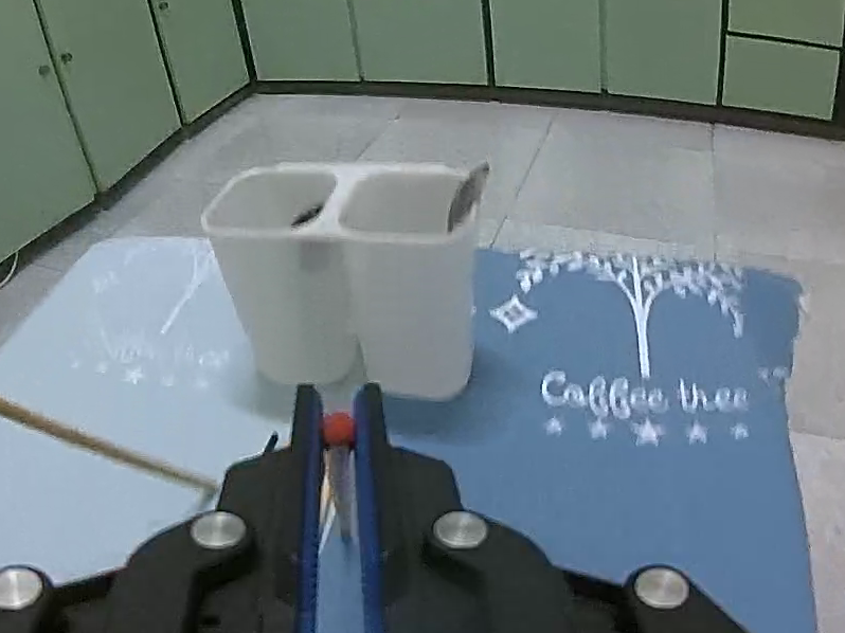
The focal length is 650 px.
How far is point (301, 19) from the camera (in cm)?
219.6
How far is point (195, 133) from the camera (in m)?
2.219
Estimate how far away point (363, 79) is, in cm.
222.3
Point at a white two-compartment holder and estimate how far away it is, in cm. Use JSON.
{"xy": [336, 264], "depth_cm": 34.8}
